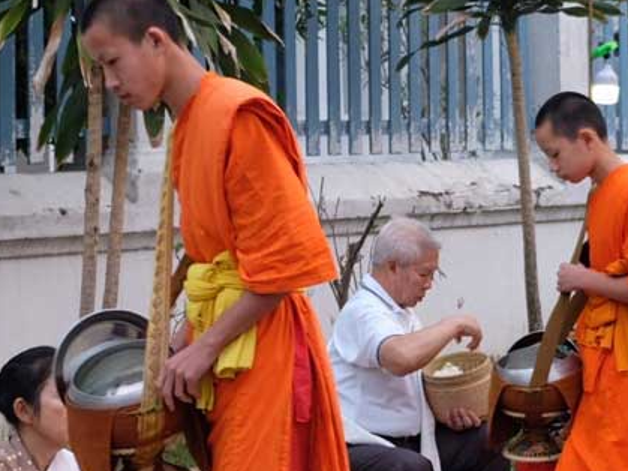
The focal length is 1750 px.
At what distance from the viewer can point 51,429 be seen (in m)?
4.14

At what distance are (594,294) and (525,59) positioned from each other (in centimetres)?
505

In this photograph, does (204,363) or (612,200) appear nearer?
(204,363)

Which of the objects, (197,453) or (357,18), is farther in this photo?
(357,18)

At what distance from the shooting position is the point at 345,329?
17.8ft

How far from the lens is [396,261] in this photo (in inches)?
208

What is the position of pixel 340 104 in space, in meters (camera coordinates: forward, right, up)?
(8.85, 0.14, 0.66)

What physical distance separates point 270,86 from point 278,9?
668 millimetres

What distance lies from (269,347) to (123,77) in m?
0.66

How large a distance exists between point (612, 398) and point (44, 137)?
277 cm

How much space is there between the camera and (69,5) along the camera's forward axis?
240 inches

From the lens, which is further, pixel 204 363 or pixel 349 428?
pixel 349 428

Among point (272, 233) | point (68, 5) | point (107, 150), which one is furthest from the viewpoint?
point (107, 150)

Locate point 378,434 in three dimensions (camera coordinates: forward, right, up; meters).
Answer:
(5.48, 0.20, -0.62)

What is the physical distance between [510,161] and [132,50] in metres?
6.24

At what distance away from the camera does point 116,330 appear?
422 centimetres

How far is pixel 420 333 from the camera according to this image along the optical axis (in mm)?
5185

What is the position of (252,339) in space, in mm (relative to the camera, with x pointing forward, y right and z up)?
(3737, -132, -223)

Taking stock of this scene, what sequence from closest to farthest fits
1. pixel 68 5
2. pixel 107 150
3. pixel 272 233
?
pixel 272 233 < pixel 68 5 < pixel 107 150

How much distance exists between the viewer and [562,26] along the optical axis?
389 inches

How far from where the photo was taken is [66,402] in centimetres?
405

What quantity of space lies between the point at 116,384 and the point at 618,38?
684 centimetres

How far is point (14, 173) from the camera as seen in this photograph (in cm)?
729
